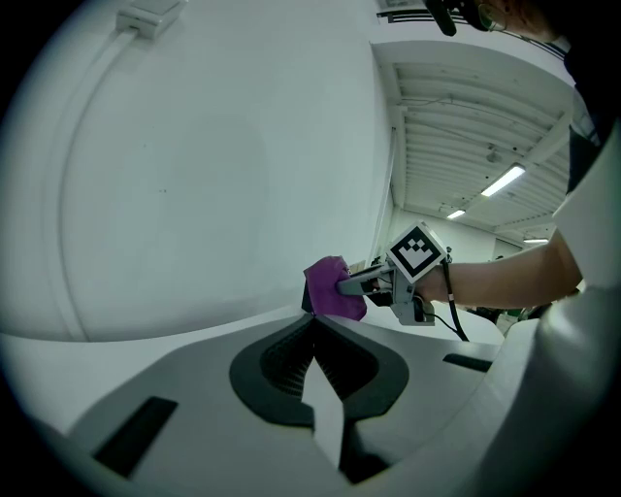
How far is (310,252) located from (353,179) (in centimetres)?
49.2

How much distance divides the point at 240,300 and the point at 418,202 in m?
5.905

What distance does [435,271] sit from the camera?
0.184 m

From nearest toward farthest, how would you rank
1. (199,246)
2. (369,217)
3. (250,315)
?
(199,246)
(250,315)
(369,217)

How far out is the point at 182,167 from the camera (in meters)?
0.173

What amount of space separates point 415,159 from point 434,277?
3245 mm

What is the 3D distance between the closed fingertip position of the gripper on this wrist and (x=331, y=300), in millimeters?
183

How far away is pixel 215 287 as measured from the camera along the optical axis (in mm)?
277

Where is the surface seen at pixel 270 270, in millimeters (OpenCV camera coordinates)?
(-115, 67, 406)

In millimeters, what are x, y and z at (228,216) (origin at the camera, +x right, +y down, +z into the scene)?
(-164, -60, 267)

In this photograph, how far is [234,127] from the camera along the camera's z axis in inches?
8.51

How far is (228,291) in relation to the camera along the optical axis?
1.001ft

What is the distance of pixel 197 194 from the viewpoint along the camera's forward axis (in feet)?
0.679

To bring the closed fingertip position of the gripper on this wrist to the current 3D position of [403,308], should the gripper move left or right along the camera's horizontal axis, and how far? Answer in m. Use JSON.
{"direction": "right", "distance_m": 0.143}

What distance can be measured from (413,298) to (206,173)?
1.336 feet

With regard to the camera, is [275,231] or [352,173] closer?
[275,231]

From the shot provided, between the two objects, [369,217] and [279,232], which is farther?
[369,217]

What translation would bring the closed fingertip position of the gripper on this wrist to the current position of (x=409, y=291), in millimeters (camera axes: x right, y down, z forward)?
(139, 13, 78)

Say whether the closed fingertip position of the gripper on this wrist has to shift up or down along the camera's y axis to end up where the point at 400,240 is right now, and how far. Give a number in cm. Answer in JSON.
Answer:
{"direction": "up", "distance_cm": 6.3}

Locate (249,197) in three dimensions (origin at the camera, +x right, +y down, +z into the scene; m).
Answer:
(-0.132, -0.107, 0.296)

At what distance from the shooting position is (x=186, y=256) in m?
0.215

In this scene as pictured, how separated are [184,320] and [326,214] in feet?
1.840

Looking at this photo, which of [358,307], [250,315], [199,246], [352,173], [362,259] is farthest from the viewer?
[362,259]

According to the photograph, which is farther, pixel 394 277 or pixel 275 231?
pixel 275 231

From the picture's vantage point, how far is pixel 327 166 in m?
0.507

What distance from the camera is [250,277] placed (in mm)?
352

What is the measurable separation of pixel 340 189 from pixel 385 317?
0.540 metres
